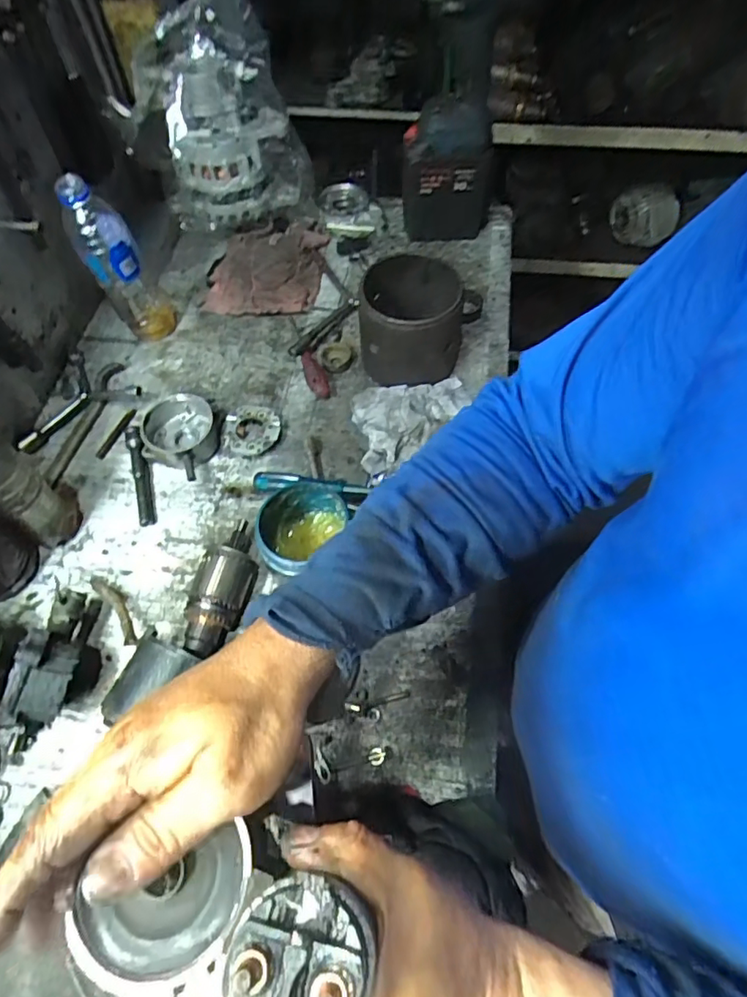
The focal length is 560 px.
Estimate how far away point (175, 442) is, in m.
0.64
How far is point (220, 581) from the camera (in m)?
0.54
